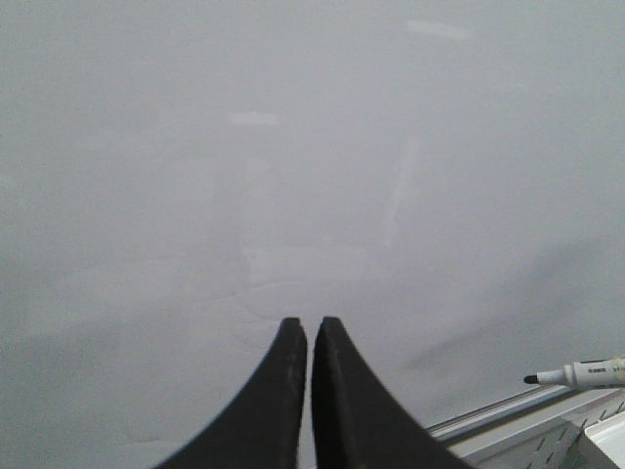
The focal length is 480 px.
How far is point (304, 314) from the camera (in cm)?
26.6
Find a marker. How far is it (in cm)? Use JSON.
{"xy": [598, 373], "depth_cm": 26.2}
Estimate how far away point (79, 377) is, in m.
0.22
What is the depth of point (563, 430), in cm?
56.9
